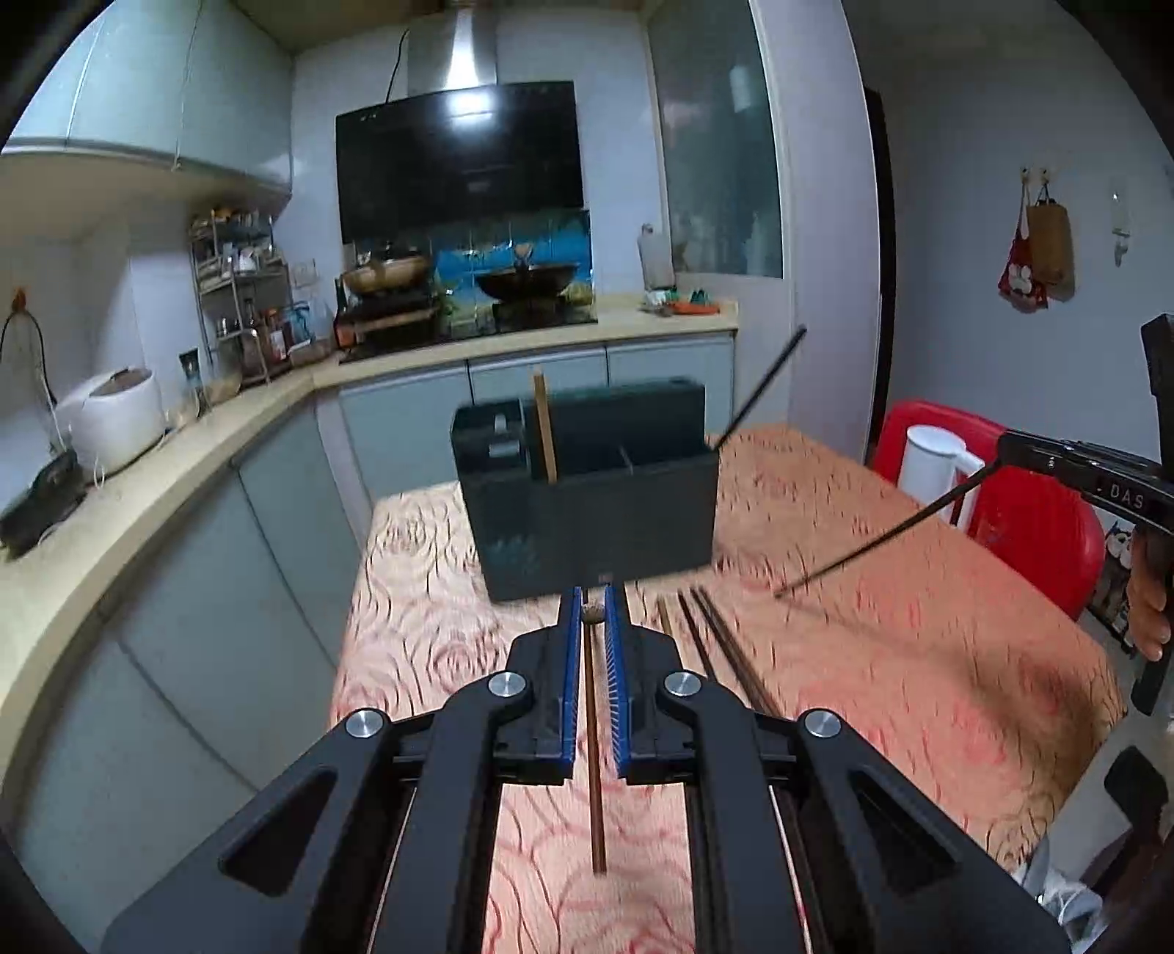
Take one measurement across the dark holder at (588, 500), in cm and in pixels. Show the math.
Real span ≈ 20.9 cm
Edges: (464, 501), (719, 453)
Span in pixels = √((719 − 464)² + (501 − 453)²) = 259 px
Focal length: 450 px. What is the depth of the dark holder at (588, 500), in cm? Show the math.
Depth = focal length × real span ÷ span in pixels = 450 × 20.9 ÷ 259 = 36.3 cm
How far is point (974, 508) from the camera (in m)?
0.61
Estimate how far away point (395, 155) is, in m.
1.12
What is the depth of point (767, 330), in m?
1.05
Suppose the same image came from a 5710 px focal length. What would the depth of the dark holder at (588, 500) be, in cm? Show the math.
Depth = focal length × real span ÷ span in pixels = 5710 × 20.9 ÷ 259 = 460.8 cm
